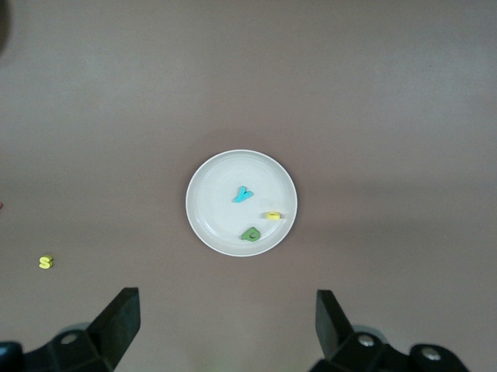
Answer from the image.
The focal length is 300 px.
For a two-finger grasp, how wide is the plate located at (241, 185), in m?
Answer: 0.198
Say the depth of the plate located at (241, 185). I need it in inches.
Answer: 21.5
